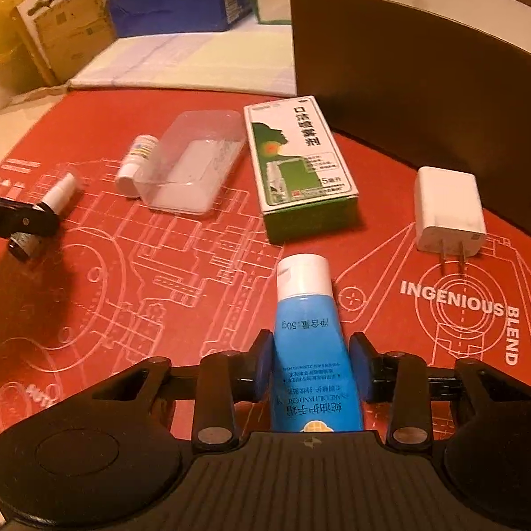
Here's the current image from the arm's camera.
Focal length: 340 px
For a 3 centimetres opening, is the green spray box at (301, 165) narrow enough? No.
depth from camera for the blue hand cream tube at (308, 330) Approximately 13.1 centimetres.
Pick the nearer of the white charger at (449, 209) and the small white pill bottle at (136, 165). The white charger.
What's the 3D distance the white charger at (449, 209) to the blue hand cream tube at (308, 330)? Approximately 11.4 centimetres.
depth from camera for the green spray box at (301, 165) Approximately 19.7 centimetres.
